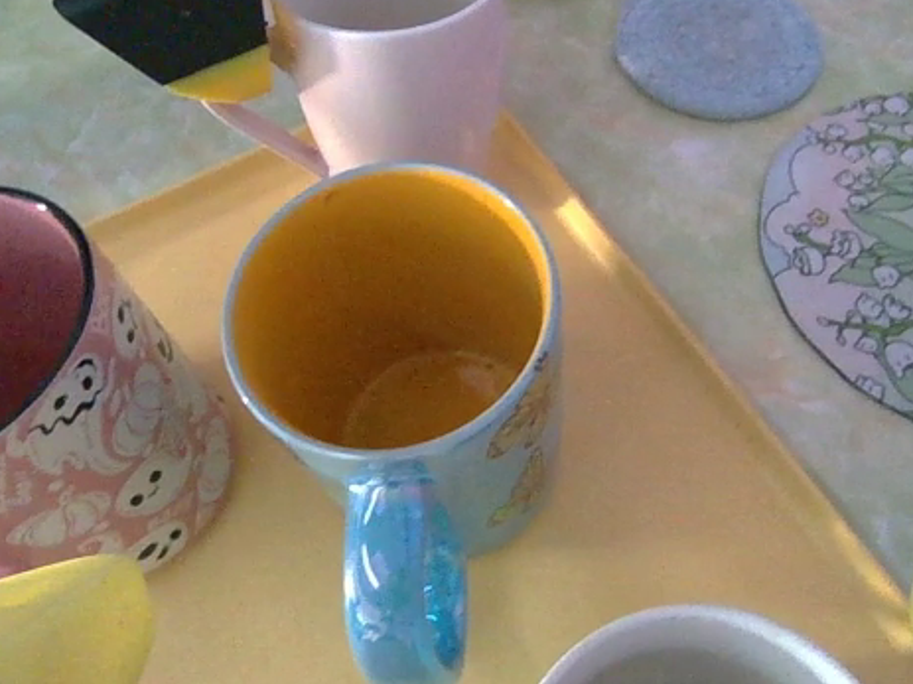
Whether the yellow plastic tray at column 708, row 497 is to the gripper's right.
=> Yep.
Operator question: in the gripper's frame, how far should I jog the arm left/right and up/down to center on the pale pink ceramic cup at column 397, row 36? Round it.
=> 4 cm to the left; 4 cm up.
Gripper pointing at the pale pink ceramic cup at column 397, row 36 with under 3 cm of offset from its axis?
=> Nope.
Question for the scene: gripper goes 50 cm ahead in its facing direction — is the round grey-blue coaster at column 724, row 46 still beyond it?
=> Nope.
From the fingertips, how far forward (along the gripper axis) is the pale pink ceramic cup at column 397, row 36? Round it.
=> Roughly 19 cm.
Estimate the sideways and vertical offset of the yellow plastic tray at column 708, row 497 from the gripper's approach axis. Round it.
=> 7 cm to the right; 11 cm down.
